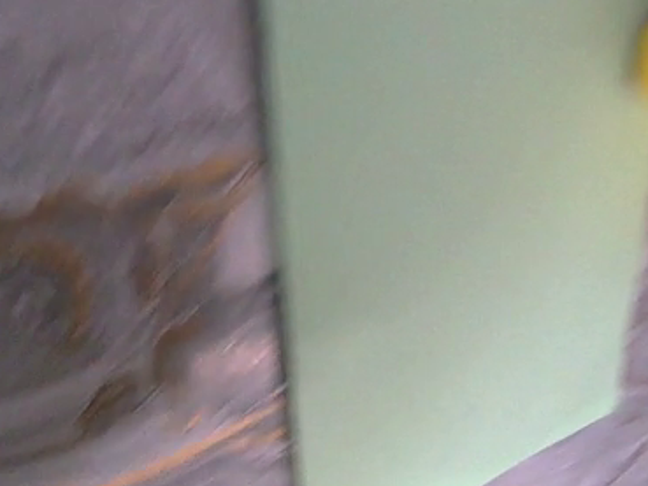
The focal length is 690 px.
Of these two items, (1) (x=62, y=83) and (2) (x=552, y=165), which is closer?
(1) (x=62, y=83)

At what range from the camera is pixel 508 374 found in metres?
0.147

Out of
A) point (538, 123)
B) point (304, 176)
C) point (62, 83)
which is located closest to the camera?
point (62, 83)

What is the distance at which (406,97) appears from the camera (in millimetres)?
110

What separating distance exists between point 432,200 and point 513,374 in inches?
2.03

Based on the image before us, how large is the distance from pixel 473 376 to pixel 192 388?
62 millimetres

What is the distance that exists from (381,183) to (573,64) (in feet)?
0.156

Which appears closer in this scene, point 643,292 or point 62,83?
point 62,83

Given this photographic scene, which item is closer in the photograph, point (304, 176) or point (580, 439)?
point (304, 176)

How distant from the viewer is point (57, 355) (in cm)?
9.3

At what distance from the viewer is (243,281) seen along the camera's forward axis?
0.104 metres

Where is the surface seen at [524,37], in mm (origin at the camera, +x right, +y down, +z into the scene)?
(35, -36, 120)

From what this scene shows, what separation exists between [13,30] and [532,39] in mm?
82

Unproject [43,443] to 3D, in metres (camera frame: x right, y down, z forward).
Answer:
(-0.037, 0.027, 0.095)

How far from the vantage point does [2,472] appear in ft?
0.307

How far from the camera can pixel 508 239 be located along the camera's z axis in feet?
0.438

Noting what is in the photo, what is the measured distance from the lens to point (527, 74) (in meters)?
0.122

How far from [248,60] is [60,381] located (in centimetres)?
4.9

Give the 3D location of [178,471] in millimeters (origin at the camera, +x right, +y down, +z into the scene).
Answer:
(-22, 35, 108)

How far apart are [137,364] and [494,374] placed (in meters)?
0.078

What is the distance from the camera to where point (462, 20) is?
0.366 ft

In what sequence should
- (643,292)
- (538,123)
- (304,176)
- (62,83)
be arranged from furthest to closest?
(643,292)
(538,123)
(304,176)
(62,83)

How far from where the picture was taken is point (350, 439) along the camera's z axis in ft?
0.415
